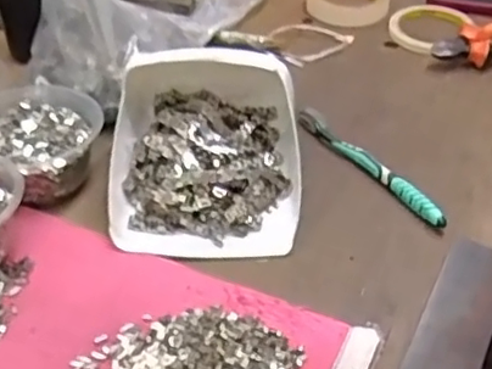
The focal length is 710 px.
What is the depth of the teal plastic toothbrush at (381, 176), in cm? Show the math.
Edges: (300, 111), (446, 225)
Physical size parallel to the image plane ~ 16.1 cm
Size in pixels = sqrt((446 - 300)**2 + (225 - 111)**2) = 185 px
Depth = focal length * physical size / size in pixels = 710 * 16.1 / 185 = 61.8 cm
